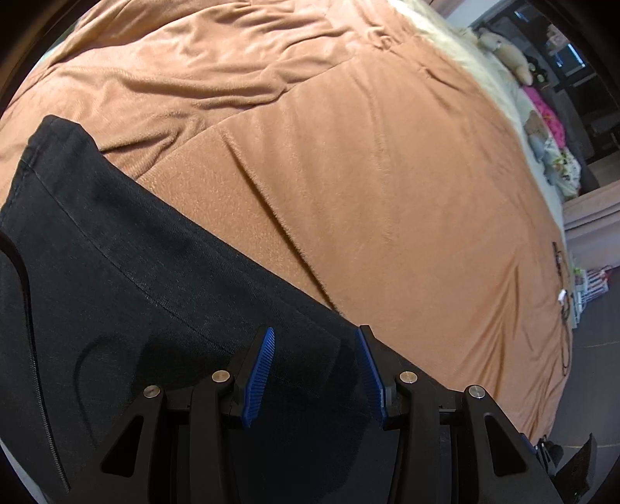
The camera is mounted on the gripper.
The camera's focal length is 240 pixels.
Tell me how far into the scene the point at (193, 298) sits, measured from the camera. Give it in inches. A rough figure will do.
Roughly 5 in.
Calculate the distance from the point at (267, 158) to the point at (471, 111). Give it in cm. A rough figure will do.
approx 46 cm
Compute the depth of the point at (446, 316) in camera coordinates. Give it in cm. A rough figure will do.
19 cm.
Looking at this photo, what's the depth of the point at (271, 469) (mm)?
It's roughly 108 mm from the lens.
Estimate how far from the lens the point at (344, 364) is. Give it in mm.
About 145 mm from the camera.
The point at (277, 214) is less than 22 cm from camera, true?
Yes
